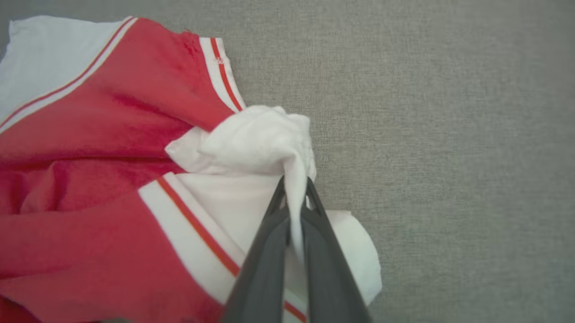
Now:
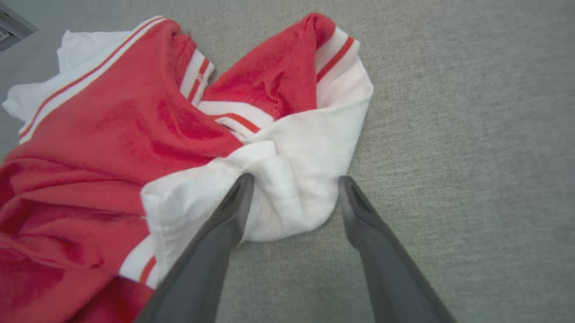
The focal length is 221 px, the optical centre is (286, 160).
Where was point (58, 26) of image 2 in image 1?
out of view
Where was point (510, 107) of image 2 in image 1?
[398, 188]
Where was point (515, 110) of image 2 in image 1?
[401, 192]
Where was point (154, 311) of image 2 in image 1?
on the gripper
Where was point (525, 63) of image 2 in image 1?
[421, 152]
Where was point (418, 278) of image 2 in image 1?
on the gripper
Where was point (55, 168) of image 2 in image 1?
out of view
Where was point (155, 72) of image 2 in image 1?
[104, 100]
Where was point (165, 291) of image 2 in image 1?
on the gripper
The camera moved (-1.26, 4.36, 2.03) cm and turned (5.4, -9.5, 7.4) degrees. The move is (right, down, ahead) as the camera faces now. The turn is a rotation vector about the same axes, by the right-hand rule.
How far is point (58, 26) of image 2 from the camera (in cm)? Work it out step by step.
In image 1: out of view, so can't triangulate
Depth by eye: about 26.9 cm
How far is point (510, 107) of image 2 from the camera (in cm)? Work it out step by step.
In image 1: (398, 188)
Lens distortion: too large to triangulate
Depth by eye: about 9.8 cm
